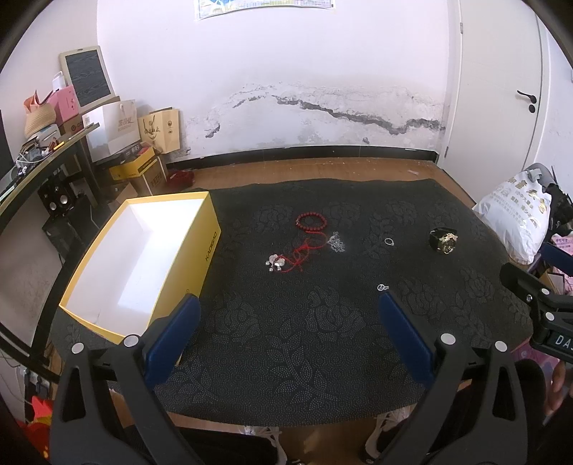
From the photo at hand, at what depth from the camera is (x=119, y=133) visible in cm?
101.5

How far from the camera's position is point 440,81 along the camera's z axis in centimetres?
115.8

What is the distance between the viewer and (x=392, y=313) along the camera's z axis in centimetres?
9.2

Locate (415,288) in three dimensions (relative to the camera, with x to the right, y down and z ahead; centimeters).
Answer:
(23.2, 10.4, 33.9)

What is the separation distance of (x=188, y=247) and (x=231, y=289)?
0.350 feet

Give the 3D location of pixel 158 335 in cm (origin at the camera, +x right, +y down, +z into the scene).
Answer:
(-5.2, 4.2, 7.0)

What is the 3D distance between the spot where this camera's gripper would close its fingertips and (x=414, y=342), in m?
0.081

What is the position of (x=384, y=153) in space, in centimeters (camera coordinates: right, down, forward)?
(82.6, -66.8, 165.7)

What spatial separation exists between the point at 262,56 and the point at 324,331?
1.601 meters

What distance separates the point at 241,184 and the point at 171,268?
4.168 ft

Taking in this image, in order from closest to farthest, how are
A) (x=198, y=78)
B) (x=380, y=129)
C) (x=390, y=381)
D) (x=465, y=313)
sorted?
(x=390, y=381)
(x=465, y=313)
(x=198, y=78)
(x=380, y=129)

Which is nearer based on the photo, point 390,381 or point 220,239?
point 390,381

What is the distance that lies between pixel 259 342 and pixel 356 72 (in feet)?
5.578

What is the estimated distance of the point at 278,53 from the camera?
1.129m

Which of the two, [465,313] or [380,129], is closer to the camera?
[465,313]

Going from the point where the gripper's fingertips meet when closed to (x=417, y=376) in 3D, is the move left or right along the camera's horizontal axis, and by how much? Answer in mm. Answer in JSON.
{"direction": "right", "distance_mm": 51}

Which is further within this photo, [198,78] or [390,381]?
[198,78]

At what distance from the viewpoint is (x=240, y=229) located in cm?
47.9

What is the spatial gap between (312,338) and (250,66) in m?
1.603

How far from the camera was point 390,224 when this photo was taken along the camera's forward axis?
18.23 inches

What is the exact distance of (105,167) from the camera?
952 millimetres

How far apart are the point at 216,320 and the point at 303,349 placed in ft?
0.480

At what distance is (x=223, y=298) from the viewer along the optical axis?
1.162 ft

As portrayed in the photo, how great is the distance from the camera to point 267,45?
108.6cm

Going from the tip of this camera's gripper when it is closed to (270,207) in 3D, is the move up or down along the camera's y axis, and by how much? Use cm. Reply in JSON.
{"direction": "up", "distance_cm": 9.4}

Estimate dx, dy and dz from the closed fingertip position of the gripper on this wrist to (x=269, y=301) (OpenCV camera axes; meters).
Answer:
(-0.029, 0.080, 0.217)

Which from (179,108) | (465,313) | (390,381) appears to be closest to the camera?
(390,381)
